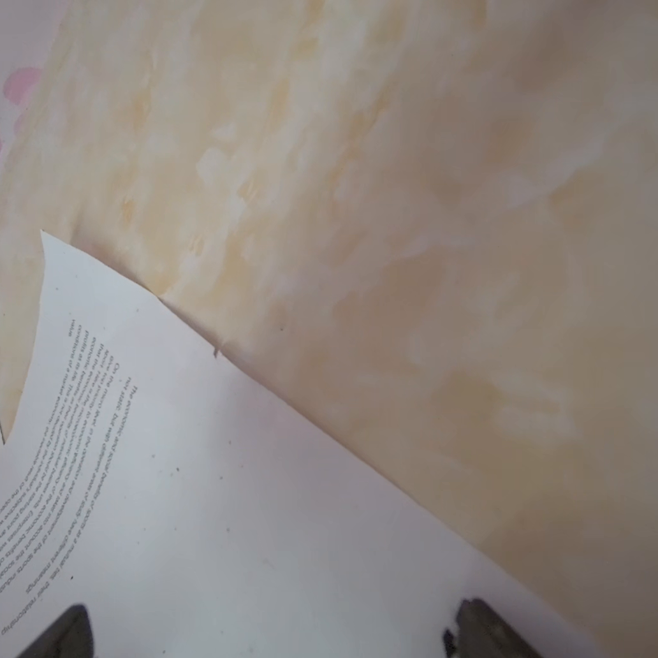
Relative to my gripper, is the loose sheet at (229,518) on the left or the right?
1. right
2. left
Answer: 2.
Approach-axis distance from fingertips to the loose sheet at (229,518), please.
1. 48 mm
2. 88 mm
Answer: 1.
